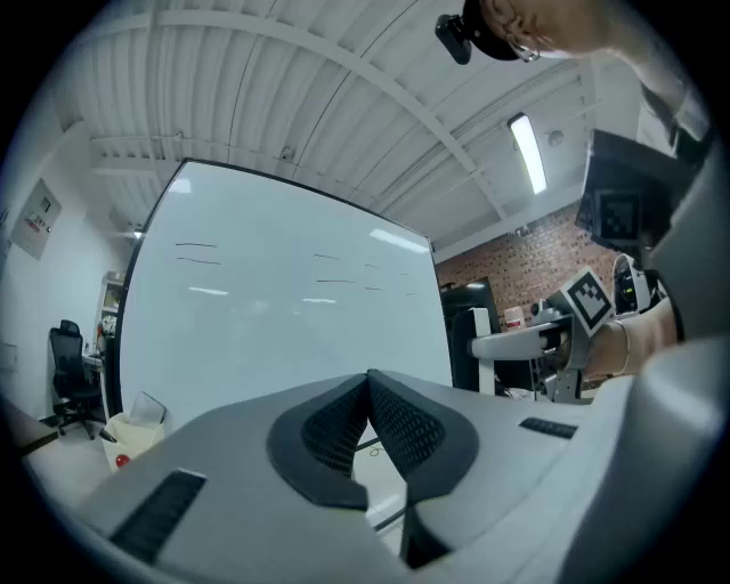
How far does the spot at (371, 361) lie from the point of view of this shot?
approx. 52.7 centimetres
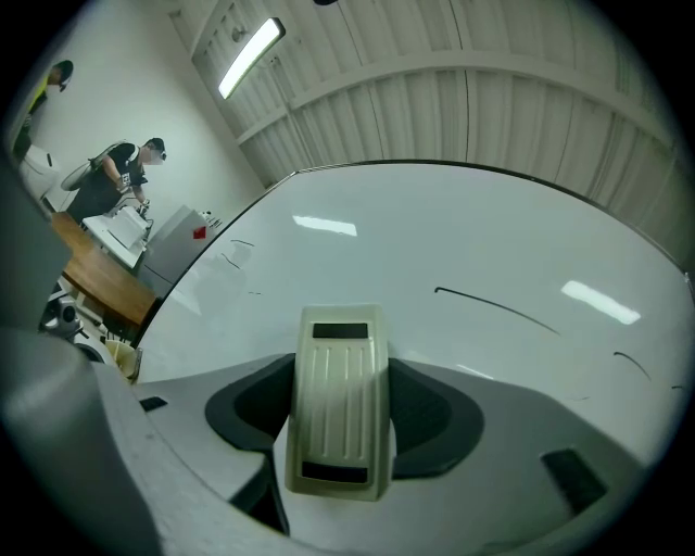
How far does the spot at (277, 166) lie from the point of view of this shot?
approx. 207.5 centimetres
